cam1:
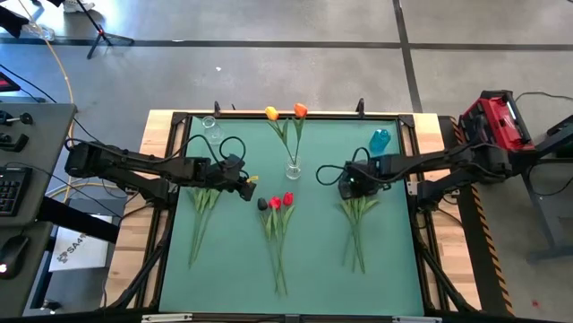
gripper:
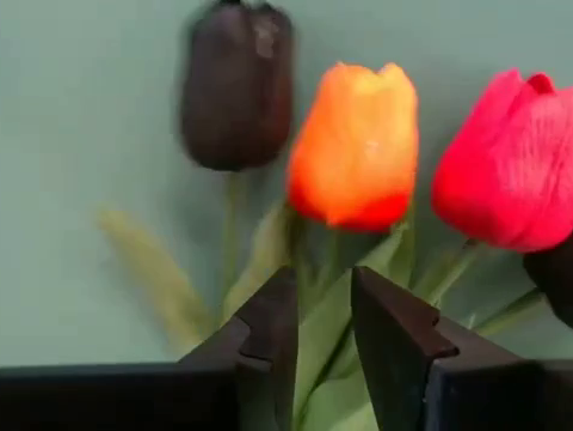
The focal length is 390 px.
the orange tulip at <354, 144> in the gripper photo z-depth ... 0.092 metres.
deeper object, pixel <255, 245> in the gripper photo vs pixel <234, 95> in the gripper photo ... Pixel <255, 245> in the gripper photo.
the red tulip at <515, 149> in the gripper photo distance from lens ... 0.089 metres.
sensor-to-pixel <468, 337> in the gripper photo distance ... 0.067 metres.
